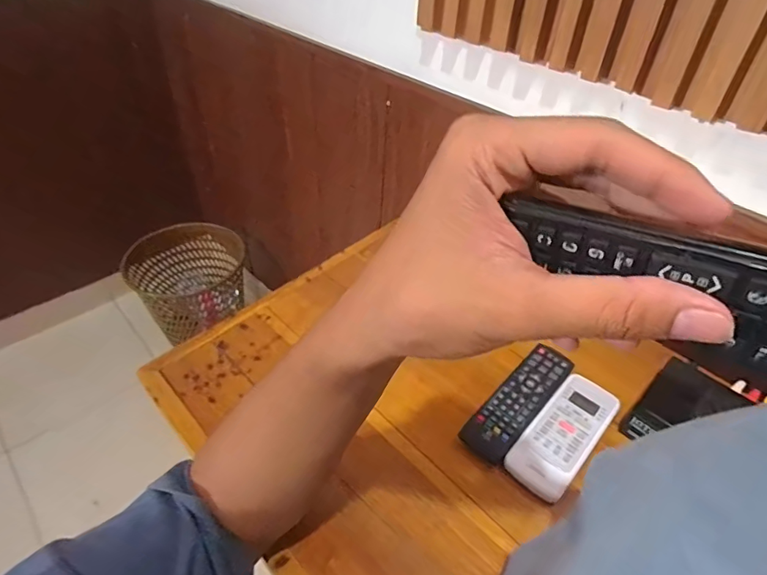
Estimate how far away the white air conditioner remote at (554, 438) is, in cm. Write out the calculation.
Edge pixels: (597, 384), (526, 488)
Real size ≈ 11.7 cm
Size in the image = √((597 - 526)² + (488 - 384)²) = 126 px
Focal length ≈ 470 px
Depth = focal length × real size / size in the image = 470 × 11.7 / 126 = 43.6 cm
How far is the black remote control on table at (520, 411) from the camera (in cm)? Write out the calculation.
Edge pixels: (554, 349), (475, 454)
Real size ≈ 12.9 cm
Size in the image = √((554 - 475)² + (454 - 349)²) = 131 px
Depth = focal length × real size / size in the image = 470 × 12.9 / 131 = 46.3 cm
